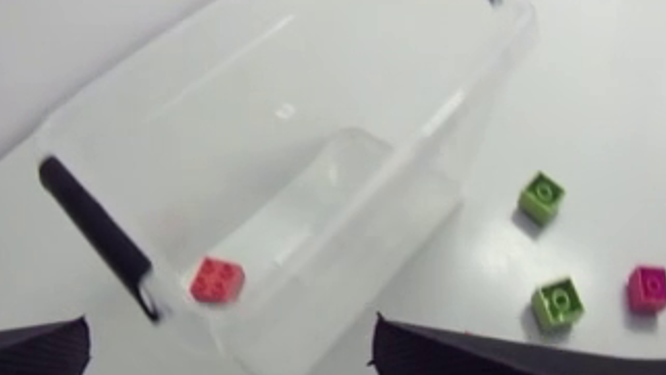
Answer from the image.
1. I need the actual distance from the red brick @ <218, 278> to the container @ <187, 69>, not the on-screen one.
15.5 cm
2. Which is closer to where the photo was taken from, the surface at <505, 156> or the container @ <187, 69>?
The container @ <187, 69>
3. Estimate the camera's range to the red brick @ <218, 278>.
34.0 cm
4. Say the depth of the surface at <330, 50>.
39.3 cm
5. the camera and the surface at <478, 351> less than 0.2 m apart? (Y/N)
Y
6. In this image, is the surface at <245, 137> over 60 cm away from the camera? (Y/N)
N
